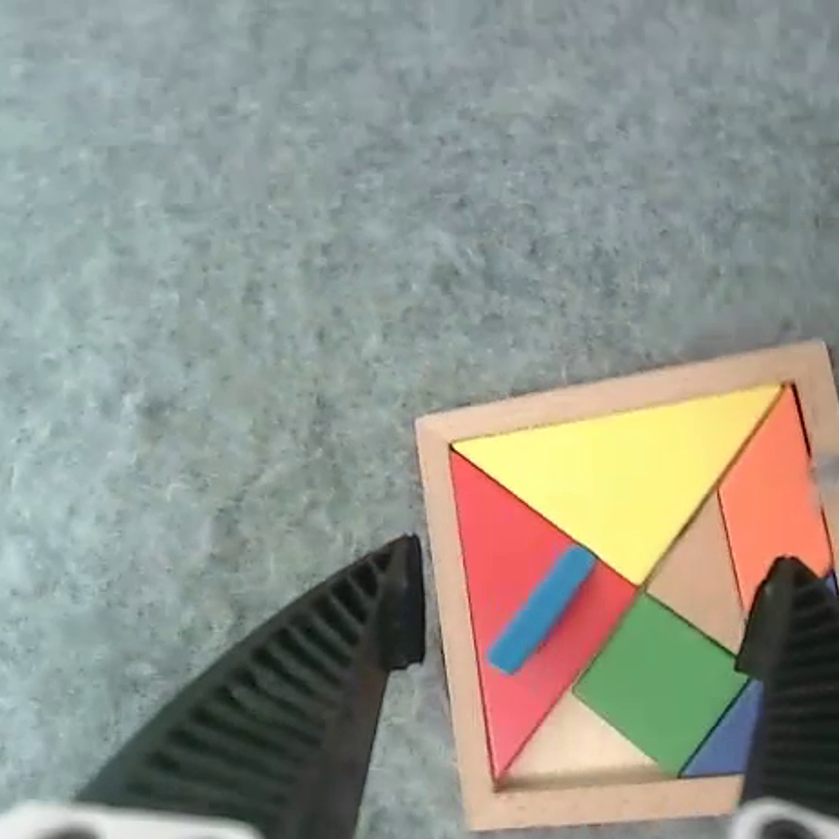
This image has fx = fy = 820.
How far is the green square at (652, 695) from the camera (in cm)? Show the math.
Physical span ≈ 3.6 cm
Opposite edges: (623, 736), (698, 633)
Span in the image = √((698 − 623)² + (736 − 633)²) = 127 px
Distance from the camera = focal length × physical span ÷ span in the image = 820 × 3.6 ÷ 127 = 23.2 cm
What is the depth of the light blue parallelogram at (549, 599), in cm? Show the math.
Physical span ≈ 4.4 cm
Opposite edges: (497, 668), (587, 552)
Span in the image = √((587 − 497)² + (668 − 552)²) = 147 px
Distance from the camera = focal length × physical span ÷ span in the image = 820 × 4.4 ÷ 147 = 24.5 cm
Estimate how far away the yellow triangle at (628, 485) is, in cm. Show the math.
Physical span ≈ 4.9 cm
Opposite edges: (615, 413), (645, 578)
Span in the image = √((645 − 615)² + (578 − 413)²) = 168 px
Distance from the camera = focal length × physical span ÷ span in the image = 820 × 4.9 ÷ 168 = 23.9 cm
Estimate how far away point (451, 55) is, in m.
0.279
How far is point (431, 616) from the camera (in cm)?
25.8
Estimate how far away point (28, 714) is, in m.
0.288
